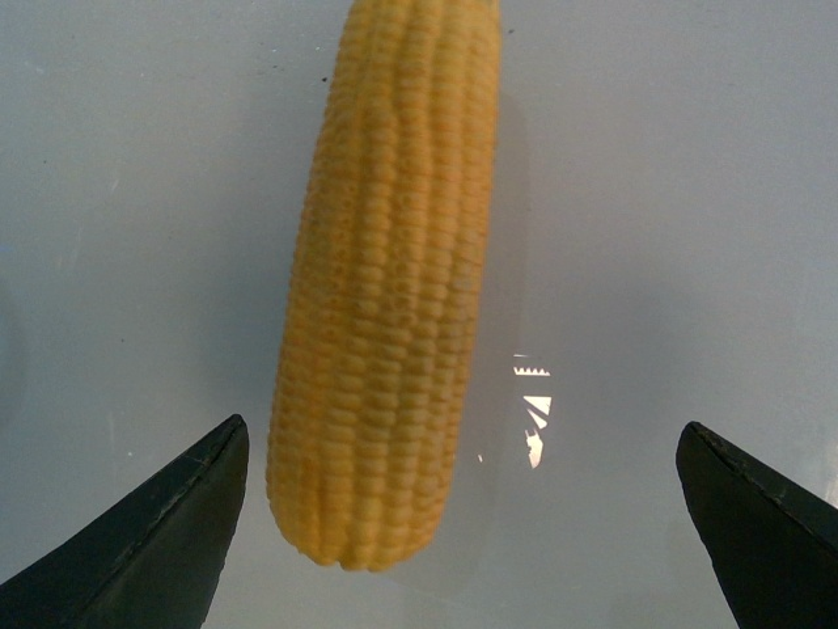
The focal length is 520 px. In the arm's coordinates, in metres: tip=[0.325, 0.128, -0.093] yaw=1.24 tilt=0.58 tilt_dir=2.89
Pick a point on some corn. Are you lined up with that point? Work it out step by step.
Corn: pixel (390, 239)
Where the gripper would land: (456, 420)
Offset right in the image ≈ -0.016 m
Offset up in the image ≈ 0.042 m
Image right, in the arm's axes = (cos(yaw), sin(yaw)) = (cos(1.24), sin(1.24)) = (0.325, 0.946)
Image up, in the arm's axes = (-sin(yaw), cos(yaw)) = (-0.946, 0.325)
Move = offset right * image right + offset up * image up = -0.016 * (0.325, 0.946) + 0.042 * (-0.946, 0.325) = (-0.045, -0.001) m
New position = tip + move = (0.325, 0.128) + (-0.045, -0.001) = (0.280, 0.127) m
Length of the move = sqrt((-0.045)^2 + (-0.001)^2) = 0.045 m
Lined up (within 0.02 m)? 0.045 >= 0.02, so no
